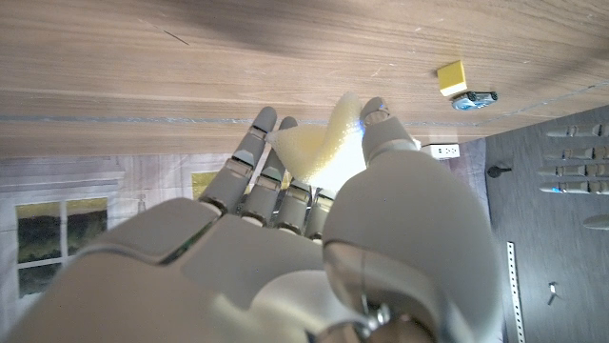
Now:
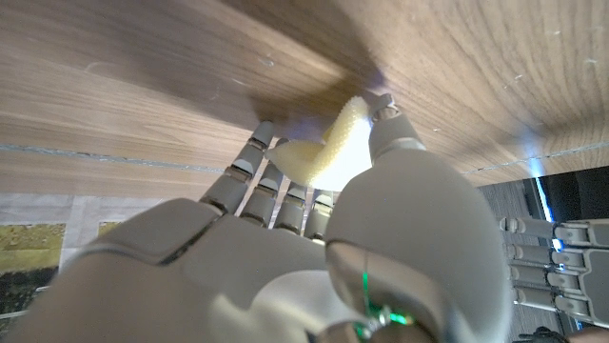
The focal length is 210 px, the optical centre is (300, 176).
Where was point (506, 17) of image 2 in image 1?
out of view
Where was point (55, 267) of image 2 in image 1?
[245, 193]
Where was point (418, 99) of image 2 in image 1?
[506, 46]
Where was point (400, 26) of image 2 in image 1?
[490, 19]
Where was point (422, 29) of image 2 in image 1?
[505, 16]
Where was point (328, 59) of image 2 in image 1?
[445, 42]
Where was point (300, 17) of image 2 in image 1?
[435, 30]
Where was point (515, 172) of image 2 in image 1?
out of view
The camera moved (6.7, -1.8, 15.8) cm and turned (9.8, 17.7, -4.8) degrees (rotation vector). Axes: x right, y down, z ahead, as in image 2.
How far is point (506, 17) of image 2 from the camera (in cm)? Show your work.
In image 1: out of view, so can't triangulate
Estimated depth ≈ 9.4 cm
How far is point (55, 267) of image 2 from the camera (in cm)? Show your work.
In image 1: (245, 193)
Lens distortion: small, but non-square pixels can throw off triangulation
Estimated depth ≈ 34.2 cm
